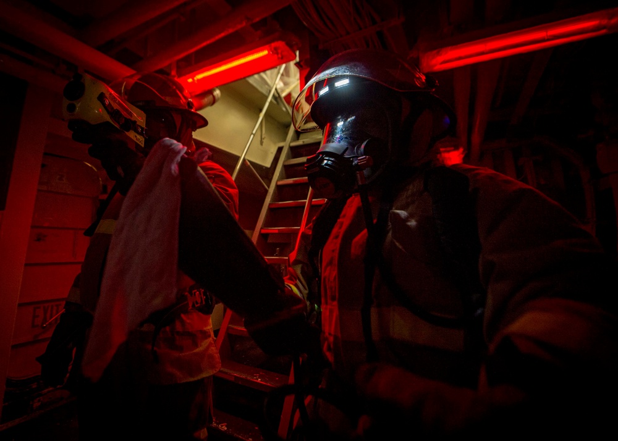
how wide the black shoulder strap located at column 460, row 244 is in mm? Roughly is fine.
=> about 70 mm
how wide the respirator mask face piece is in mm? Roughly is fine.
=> about 181 mm
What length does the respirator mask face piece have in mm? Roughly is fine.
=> about 283 mm
